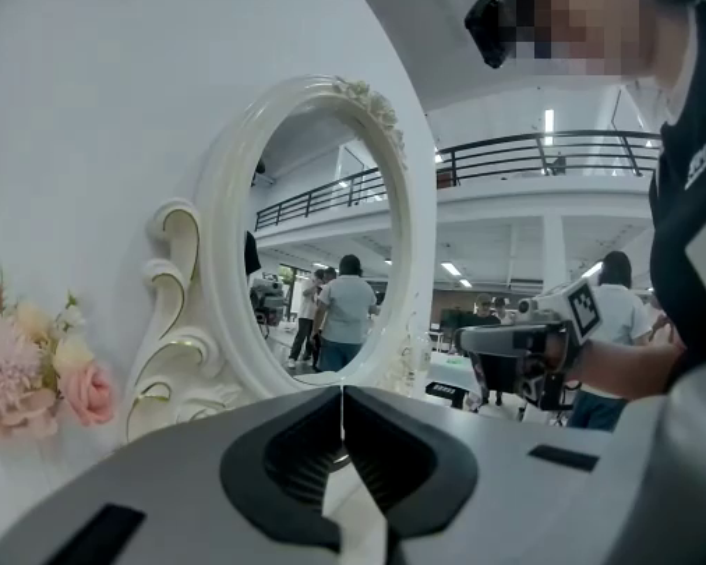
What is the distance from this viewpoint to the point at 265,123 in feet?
0.72

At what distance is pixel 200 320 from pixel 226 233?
96 mm

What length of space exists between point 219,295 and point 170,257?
2.46 inches

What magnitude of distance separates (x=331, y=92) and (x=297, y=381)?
0.50 metres

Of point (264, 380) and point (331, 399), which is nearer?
point (331, 399)

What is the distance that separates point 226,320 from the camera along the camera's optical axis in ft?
0.66

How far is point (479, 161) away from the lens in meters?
2.89

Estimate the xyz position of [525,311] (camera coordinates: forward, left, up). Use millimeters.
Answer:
(241, -234, -39)

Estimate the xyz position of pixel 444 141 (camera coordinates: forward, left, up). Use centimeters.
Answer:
(391.8, -201.1, 306.0)

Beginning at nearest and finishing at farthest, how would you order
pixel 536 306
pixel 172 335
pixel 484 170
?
pixel 172 335 → pixel 536 306 → pixel 484 170

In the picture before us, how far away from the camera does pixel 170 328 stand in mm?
164

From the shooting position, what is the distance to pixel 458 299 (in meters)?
4.87

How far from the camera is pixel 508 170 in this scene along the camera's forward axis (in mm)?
2549

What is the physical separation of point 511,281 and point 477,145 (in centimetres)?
317.5

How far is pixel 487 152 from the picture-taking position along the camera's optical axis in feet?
9.15

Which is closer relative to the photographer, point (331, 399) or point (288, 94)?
point (331, 399)

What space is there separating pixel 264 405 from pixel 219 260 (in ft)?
0.56

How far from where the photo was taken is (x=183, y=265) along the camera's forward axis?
17.0cm

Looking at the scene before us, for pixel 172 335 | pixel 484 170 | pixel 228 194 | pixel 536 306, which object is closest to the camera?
pixel 172 335

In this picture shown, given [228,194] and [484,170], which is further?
[484,170]

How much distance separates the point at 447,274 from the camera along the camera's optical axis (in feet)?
15.31

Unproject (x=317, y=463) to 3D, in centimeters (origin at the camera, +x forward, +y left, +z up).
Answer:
(7.7, 1.5, -8.2)

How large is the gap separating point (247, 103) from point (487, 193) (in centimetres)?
301.5
